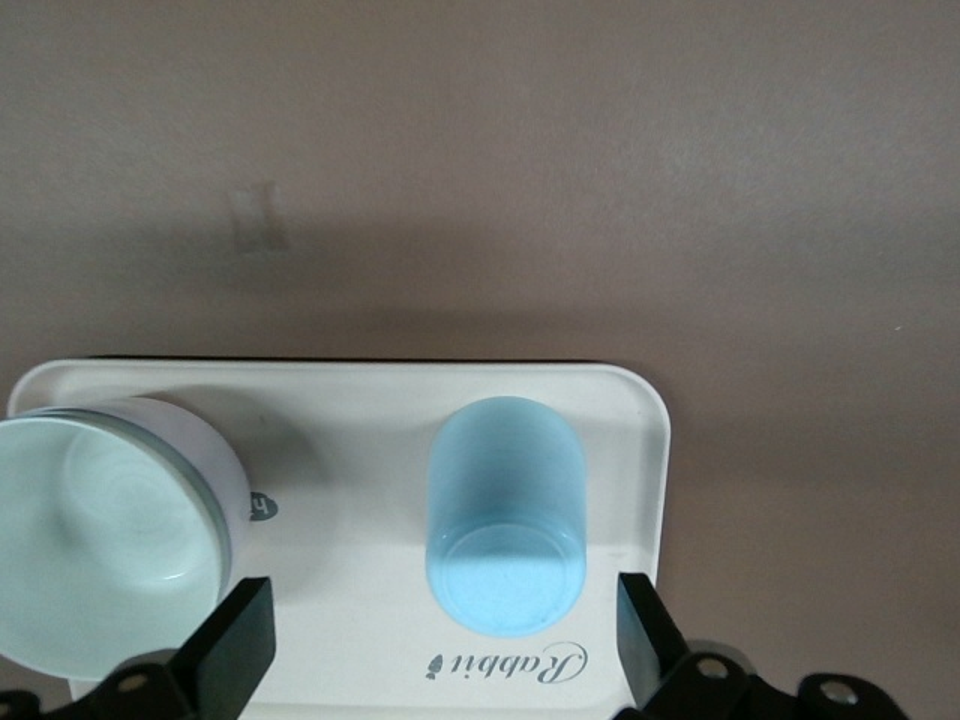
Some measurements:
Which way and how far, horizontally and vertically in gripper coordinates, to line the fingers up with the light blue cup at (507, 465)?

It's 1.9 centimeters right and 2.1 centimeters up.

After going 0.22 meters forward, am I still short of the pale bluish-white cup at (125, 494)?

No.

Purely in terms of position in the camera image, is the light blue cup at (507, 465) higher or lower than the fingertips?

In the camera image, the light blue cup at (507, 465) appears higher than the fingertips.

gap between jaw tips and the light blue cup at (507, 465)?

roughly 6.0 centimeters

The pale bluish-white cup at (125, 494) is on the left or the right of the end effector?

For the pale bluish-white cup at (125, 494), it's left.

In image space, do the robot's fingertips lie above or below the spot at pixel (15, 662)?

In the shot, the robot's fingertips are above the spot at pixel (15, 662).

